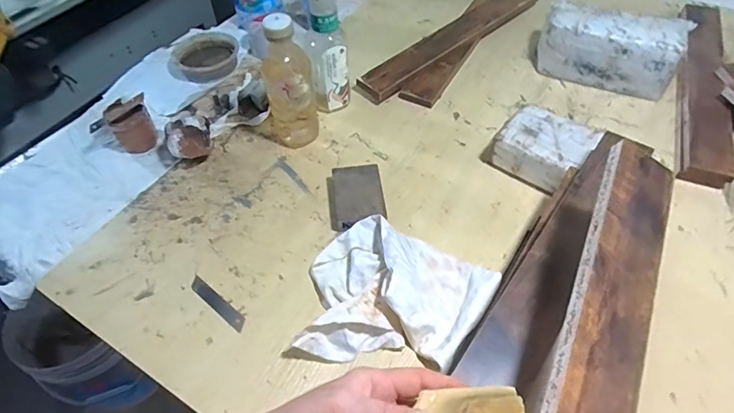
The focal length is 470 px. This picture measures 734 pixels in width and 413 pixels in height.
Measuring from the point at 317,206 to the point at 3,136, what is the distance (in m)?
1.178

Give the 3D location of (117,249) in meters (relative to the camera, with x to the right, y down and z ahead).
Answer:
(-0.340, 0.059, 0.631)

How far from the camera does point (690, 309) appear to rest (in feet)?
1.882

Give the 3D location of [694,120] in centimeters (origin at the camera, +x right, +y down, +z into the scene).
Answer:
(50.6, -13.3, 74.9)

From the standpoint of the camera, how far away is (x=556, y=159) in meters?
0.661

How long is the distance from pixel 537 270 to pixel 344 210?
0.878 feet

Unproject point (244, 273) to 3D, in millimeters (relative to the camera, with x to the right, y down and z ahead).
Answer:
(-162, 88, 616)

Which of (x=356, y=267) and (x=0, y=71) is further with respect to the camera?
(x=0, y=71)

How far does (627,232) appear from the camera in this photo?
1.331 ft

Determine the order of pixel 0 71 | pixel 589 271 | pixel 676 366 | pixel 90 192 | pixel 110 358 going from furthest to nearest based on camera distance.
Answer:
1. pixel 110 358
2. pixel 0 71
3. pixel 90 192
4. pixel 676 366
5. pixel 589 271

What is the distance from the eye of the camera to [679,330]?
1.828 ft

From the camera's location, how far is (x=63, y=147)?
0.783 m

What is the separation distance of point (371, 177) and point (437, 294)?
0.657 ft

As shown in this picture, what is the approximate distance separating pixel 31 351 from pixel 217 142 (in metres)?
0.943

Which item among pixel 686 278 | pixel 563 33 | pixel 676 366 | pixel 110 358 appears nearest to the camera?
pixel 676 366

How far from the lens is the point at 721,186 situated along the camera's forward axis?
0.696m

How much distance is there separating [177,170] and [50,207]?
20.3 centimetres

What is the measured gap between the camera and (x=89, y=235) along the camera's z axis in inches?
26.11

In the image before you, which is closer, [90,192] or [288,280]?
[288,280]

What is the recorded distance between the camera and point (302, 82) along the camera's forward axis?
66.5 centimetres

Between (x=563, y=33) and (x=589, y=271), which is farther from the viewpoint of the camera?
(x=563, y=33)

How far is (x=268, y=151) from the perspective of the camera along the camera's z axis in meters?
0.756

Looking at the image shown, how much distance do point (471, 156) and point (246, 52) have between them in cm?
50.0
